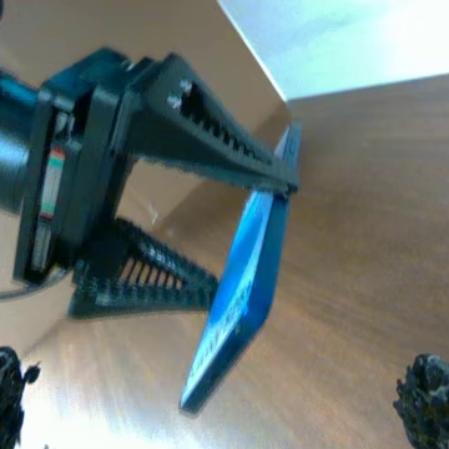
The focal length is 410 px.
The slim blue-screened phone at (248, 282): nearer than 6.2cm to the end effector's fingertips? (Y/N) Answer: Y.
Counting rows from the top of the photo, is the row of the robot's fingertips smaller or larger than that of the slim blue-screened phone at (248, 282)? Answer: Larger.
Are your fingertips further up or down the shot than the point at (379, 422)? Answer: Up.
